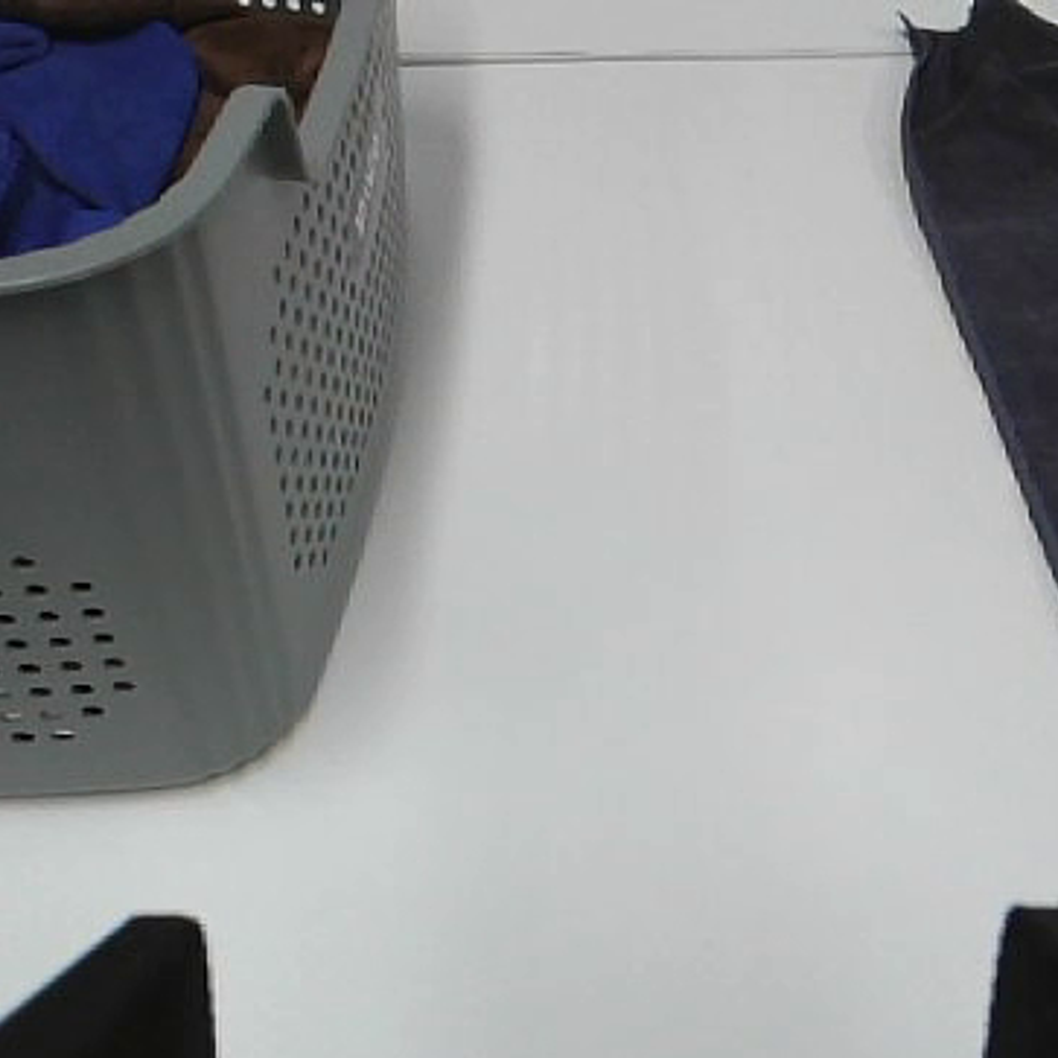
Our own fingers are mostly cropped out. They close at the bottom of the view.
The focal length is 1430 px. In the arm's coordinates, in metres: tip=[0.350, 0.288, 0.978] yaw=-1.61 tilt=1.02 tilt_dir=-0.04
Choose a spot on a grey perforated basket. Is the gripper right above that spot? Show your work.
Grey perforated basket: at (135, 529)
Going straight down, the gripper lands: below the image
Gap right in the image ~ -0.104 m
Gap up in the image ~ 0.174 m
Image right, in the arm's axes = (cos(yaw), sin(yaw)) = (cos(-1.61), sin(-1.61)) = (-0.039, -0.999)
Image up, in the arm's axes = (-sin(yaw), cos(yaw)) = (0.999, -0.039)
Move = gap right * image right + gap up * image up = -0.104 * (-0.039, -0.999) + 0.174 * (0.999, -0.039) = (0.178, 0.097) m
Goal = tip + move = (0.350, 0.288) + (0.178, 0.097) = (0.528, 0.385) m
Distance to move = sqrt(0.178**2 + 0.097**2) = 0.203 m
Lined up (within 0.02 m)? 0.203 >= 0.02, so no
